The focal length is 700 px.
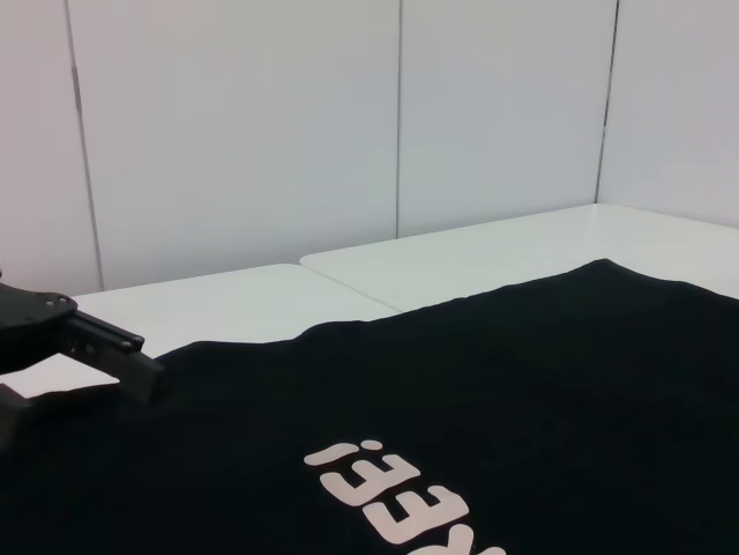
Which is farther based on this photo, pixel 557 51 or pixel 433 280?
pixel 557 51

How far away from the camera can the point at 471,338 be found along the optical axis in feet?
2.036

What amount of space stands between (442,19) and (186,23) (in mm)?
346

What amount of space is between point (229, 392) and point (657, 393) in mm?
314

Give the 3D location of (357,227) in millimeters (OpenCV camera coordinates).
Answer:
(-27, -73, 973)

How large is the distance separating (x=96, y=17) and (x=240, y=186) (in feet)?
0.790

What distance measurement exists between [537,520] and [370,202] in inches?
25.53

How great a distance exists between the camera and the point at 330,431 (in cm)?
46.2

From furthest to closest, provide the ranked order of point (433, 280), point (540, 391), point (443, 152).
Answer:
point (443, 152), point (433, 280), point (540, 391)

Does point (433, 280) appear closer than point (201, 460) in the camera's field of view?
No

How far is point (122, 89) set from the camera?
0.774m

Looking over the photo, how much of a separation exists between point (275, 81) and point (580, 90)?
510mm

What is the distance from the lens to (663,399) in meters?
0.510

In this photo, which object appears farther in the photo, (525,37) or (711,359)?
(525,37)

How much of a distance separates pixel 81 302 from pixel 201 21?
0.338 metres

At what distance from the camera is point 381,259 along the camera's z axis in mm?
874

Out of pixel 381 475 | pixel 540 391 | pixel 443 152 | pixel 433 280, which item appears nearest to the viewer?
pixel 381 475

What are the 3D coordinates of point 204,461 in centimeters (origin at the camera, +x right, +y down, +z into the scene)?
(-10.4, 11.0, 42.5)

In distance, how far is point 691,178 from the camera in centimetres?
106.5

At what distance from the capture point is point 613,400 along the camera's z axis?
1.669 ft

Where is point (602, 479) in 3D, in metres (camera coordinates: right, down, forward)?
(0.132, 0.117, 0.413)

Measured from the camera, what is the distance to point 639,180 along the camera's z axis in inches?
44.53

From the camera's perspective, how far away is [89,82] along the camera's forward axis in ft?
2.481
